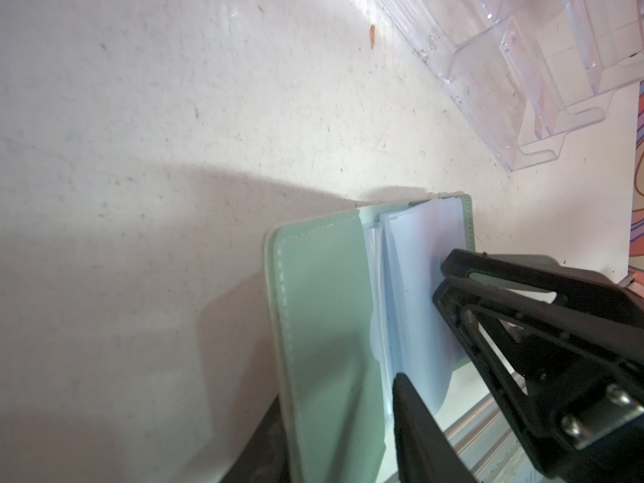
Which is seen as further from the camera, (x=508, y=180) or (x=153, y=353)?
(x=508, y=180)

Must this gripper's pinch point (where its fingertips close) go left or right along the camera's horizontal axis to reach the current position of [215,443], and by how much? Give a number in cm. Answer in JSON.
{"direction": "left", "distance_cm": 4.6}

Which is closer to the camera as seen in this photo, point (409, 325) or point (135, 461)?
point (135, 461)

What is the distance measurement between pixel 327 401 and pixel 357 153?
9.3 cm

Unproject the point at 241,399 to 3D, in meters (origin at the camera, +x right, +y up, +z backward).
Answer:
(-0.029, -0.055, -0.104)

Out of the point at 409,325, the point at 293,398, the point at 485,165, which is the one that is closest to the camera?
the point at 293,398

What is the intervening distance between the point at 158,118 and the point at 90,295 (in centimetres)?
5.0

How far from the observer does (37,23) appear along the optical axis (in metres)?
0.07

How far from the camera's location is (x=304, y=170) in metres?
0.11

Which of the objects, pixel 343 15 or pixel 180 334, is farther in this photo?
pixel 343 15

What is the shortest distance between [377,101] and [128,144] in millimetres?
99

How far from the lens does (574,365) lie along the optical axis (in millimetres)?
101

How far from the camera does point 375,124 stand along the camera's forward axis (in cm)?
12.7

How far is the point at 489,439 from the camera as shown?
0.21 m

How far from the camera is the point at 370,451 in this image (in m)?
0.11

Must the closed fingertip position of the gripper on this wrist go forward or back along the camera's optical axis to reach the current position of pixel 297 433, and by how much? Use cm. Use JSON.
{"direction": "back", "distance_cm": 2.6}

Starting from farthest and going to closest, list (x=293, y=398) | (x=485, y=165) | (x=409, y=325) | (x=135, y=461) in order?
1. (x=485, y=165)
2. (x=409, y=325)
3. (x=135, y=461)
4. (x=293, y=398)

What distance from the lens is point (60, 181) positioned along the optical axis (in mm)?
76

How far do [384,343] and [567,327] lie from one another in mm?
72

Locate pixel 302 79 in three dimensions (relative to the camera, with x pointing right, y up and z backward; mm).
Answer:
(-7, 60, -107)

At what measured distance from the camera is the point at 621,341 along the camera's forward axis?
0.09 m

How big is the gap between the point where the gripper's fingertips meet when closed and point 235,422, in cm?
4.3

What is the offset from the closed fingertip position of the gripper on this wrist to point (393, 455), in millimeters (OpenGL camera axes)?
(32, -64, -56)

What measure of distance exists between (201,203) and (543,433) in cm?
15.4

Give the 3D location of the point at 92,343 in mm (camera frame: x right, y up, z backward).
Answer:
(-63, -26, -82)

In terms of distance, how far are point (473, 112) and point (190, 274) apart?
7.24 inches

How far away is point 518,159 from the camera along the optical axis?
19.0 centimetres
